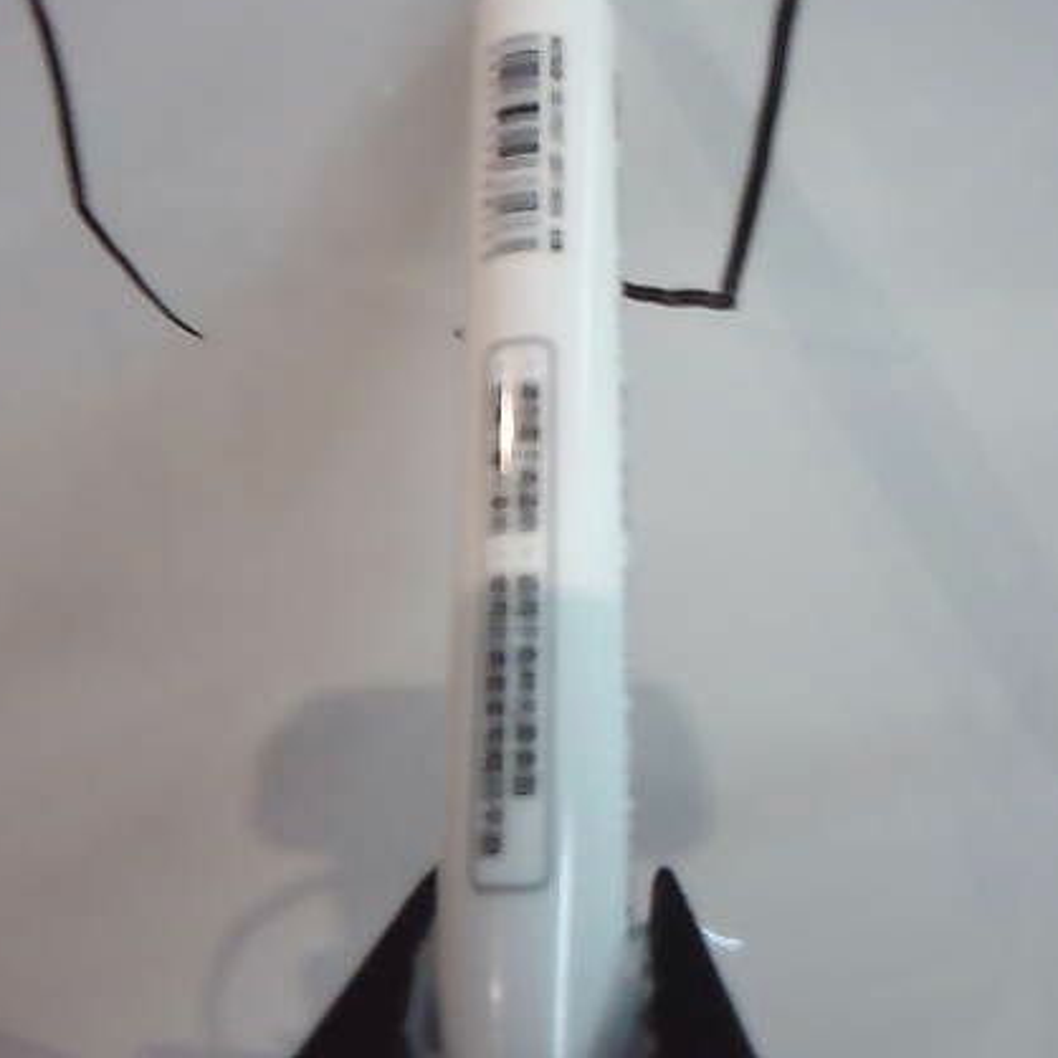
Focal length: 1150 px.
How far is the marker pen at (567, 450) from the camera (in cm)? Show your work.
Real span ~ 1.4 cm
Opposite edges: (466, 450), (623, 450)
Span in the image = 623 - 466 = 157 px
Depth = focal length * real span / span in the image = 1150 * 1.4 / 157 = 10.3 cm
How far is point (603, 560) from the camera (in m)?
0.095
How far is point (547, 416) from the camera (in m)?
0.097
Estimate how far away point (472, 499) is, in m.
0.096
